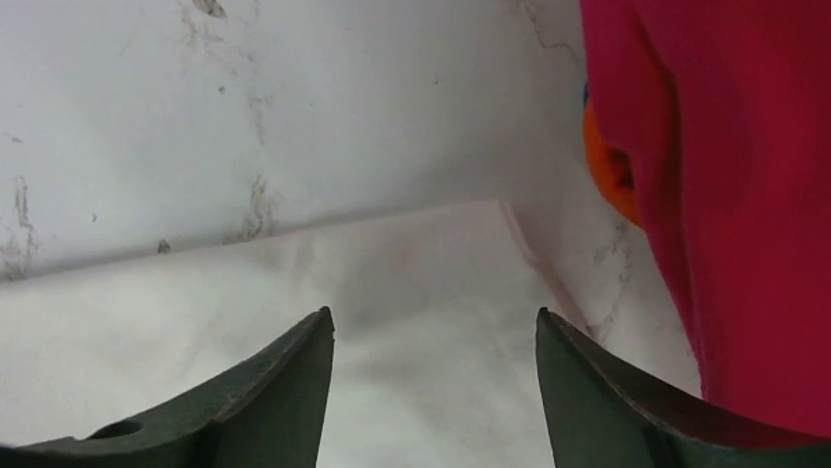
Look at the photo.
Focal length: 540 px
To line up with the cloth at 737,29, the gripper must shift right.
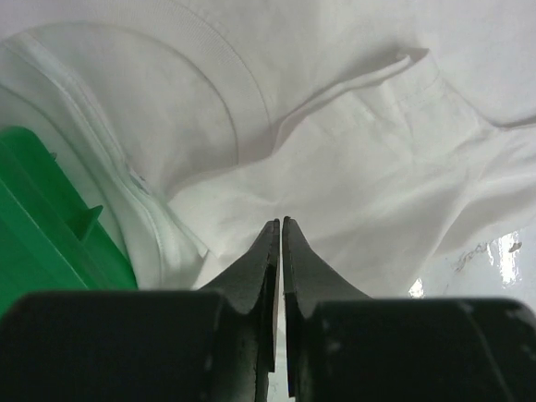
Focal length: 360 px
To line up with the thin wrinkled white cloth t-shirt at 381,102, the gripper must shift right.
